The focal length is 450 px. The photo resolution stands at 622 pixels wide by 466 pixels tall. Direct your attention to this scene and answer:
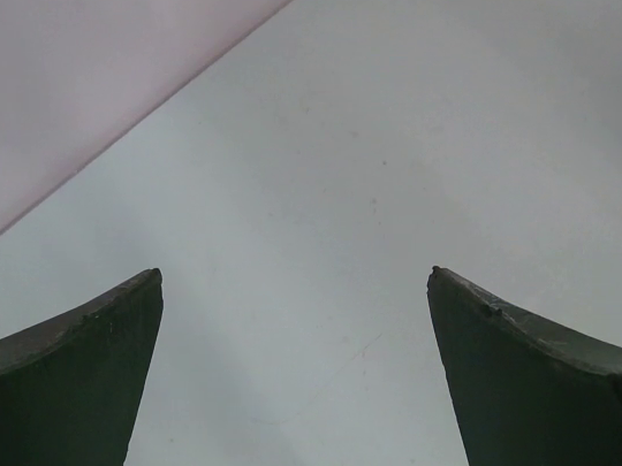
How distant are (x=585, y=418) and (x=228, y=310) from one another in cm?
46.5

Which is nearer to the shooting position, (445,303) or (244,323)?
(445,303)

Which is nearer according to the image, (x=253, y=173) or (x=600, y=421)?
(x=600, y=421)

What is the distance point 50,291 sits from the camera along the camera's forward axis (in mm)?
542

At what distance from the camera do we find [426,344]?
0.48 m

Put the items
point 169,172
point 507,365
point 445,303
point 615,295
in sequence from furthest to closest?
point 169,172
point 615,295
point 445,303
point 507,365

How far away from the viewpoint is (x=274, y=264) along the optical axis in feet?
1.68

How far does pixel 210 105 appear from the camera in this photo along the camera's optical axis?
1.847 feet

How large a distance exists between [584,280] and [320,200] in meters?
0.29

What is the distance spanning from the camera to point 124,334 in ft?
0.38

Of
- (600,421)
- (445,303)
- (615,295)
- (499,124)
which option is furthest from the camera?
(499,124)

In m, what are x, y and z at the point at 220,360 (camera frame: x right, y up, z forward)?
(-0.101, -0.142, 0.500)

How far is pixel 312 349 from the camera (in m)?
0.49

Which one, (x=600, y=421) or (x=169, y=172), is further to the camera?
(x=169, y=172)

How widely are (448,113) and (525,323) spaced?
46.8cm

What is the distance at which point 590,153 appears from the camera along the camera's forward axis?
1.616 ft

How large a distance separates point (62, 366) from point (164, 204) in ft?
1.58

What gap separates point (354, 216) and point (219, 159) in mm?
180

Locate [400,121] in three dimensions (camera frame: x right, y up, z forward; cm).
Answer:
(10.5, 13.1, 52.8)

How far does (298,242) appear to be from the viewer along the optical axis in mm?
515

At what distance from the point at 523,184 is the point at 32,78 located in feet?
1.71

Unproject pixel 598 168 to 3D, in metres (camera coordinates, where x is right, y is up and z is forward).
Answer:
(0.311, 0.070, 0.489)

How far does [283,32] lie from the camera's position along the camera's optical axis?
571mm
